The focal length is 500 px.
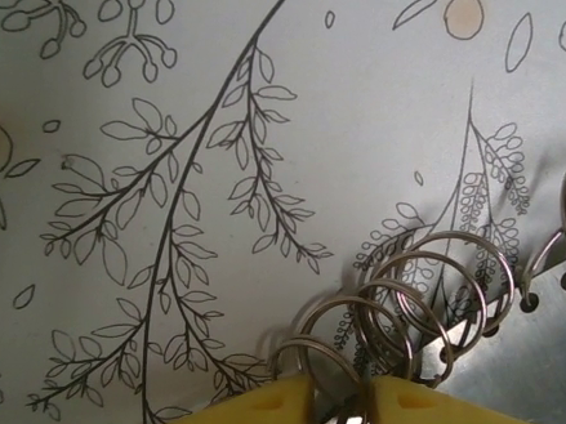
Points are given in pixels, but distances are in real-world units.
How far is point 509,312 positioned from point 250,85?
0.234 feet

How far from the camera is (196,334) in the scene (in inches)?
3.98

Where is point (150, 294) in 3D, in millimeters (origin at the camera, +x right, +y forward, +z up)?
(-25, 99, -16)

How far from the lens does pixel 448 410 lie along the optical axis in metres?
0.073

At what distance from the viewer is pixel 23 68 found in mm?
91

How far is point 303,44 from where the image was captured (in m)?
0.092

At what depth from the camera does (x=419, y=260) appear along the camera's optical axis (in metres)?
0.101

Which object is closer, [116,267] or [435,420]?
[435,420]

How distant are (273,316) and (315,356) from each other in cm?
1.2

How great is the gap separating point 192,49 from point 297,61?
0.061 feet

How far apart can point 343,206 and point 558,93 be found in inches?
1.92

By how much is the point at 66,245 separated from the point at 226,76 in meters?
0.043

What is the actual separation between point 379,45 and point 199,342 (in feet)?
0.220

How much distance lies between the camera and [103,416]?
104 millimetres

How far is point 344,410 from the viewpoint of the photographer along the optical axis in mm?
104

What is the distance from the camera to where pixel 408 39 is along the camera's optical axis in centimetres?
9.2

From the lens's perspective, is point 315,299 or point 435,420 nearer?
point 435,420

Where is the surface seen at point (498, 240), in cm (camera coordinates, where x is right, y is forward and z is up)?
(4.5, 10.0, -0.6)

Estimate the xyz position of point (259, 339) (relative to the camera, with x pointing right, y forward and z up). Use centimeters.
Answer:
(-0.4, 10.2, -2.6)

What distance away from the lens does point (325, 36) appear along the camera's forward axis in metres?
0.092
